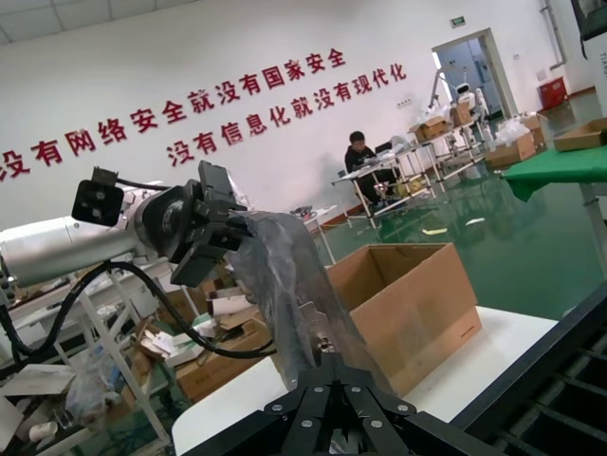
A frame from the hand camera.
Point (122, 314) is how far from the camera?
About 2085 mm.
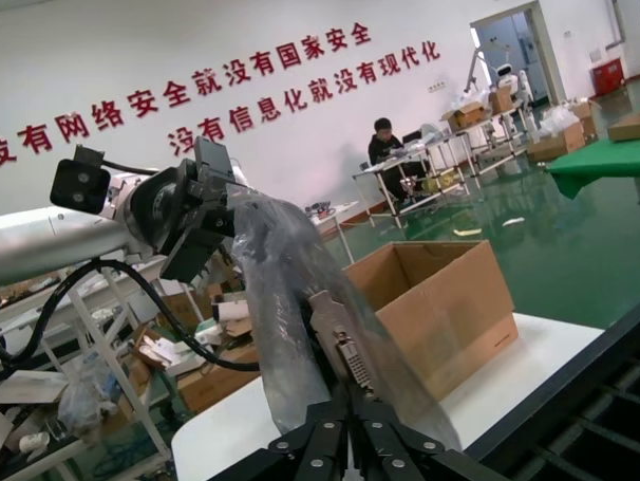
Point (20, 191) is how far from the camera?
About 4149 mm.
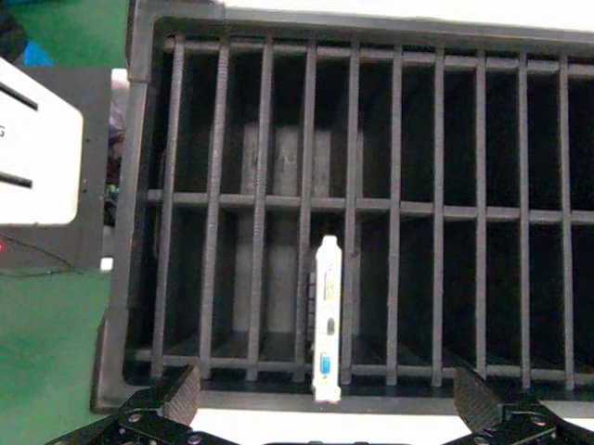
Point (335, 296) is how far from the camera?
About 282 mm.
